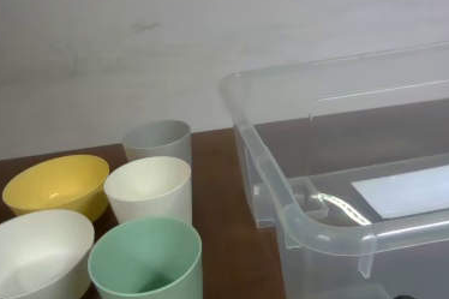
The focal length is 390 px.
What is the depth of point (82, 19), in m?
0.528
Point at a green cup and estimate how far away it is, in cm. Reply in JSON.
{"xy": [145, 269], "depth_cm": 29.8}
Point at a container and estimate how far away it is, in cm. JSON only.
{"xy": [431, 133], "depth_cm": 44.3}
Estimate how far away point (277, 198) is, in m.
0.180
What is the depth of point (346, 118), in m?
0.425
